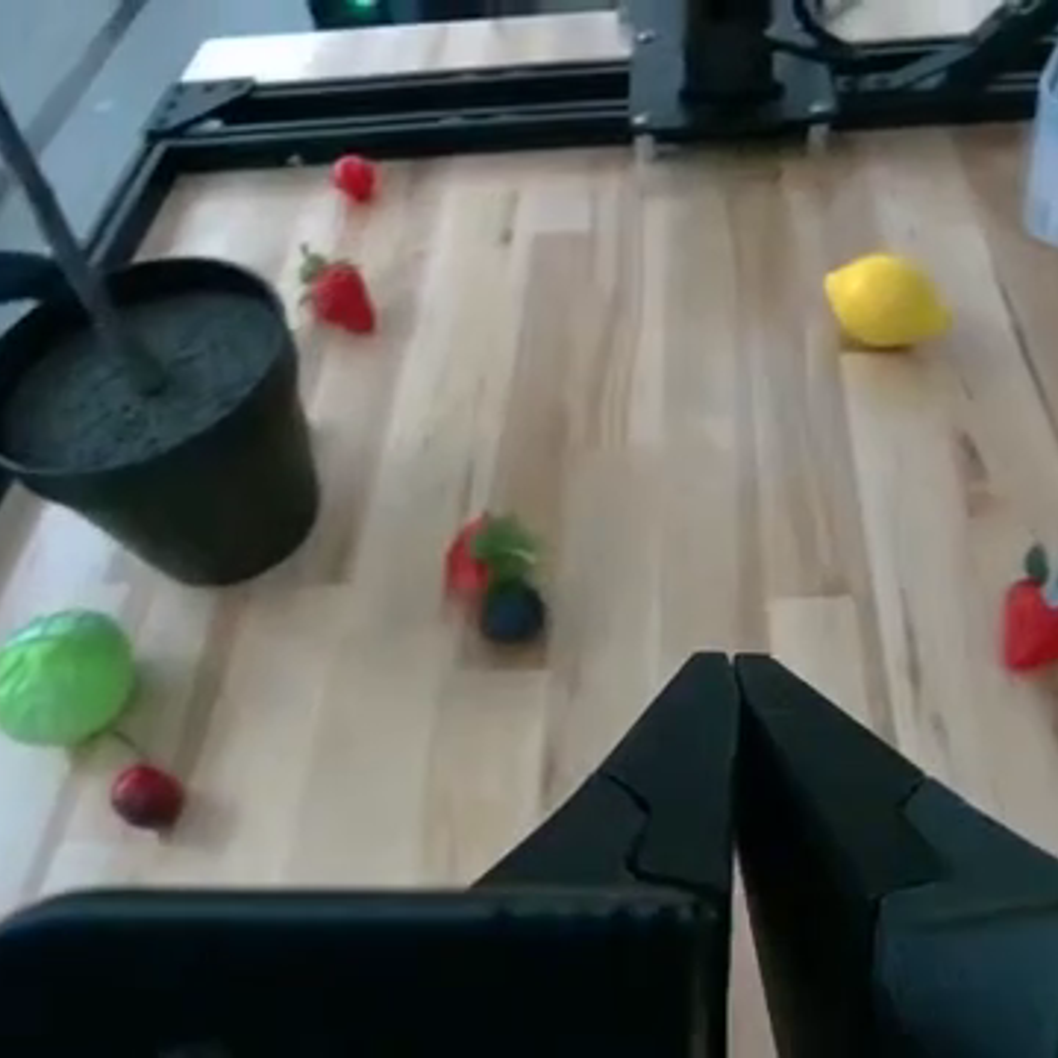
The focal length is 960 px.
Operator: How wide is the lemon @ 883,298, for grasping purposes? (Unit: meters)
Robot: 0.046 m
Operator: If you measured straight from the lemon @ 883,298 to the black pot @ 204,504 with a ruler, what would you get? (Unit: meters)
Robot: 0.306 m
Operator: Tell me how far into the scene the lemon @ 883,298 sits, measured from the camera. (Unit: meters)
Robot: 0.445 m
